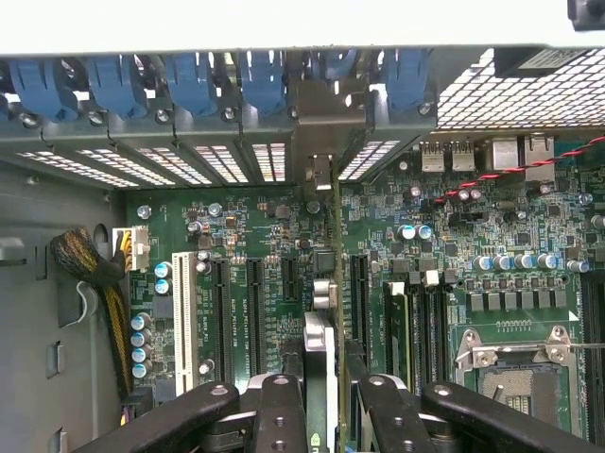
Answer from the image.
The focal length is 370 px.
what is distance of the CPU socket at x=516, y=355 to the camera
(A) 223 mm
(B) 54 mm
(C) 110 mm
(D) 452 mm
(A)
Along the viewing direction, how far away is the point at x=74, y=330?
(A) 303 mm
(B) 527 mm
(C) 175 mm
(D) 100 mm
(C)
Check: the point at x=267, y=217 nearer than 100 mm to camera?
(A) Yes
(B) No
(B)
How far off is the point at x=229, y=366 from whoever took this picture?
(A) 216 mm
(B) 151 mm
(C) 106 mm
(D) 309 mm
(A)
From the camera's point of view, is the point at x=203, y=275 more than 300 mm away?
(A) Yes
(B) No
(B)
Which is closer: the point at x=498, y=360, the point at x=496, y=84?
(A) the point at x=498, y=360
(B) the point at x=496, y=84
(B)
